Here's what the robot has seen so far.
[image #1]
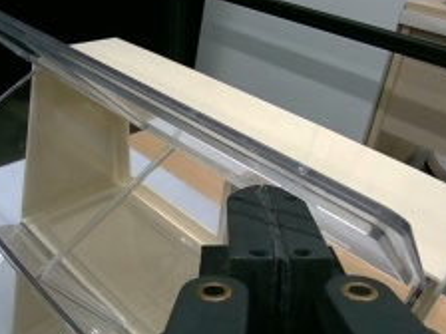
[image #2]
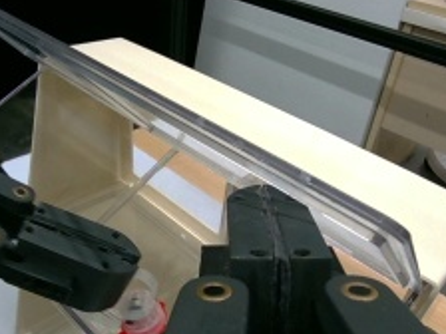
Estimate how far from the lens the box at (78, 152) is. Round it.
0.3 m
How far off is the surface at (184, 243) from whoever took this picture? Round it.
0.3 m
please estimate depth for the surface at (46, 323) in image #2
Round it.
0.4 m
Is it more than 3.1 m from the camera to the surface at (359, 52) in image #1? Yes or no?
no
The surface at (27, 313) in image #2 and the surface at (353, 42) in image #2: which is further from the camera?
the surface at (353, 42) in image #2
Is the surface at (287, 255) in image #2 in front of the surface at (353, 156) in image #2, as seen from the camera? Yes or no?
yes
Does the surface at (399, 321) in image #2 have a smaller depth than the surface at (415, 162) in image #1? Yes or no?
yes
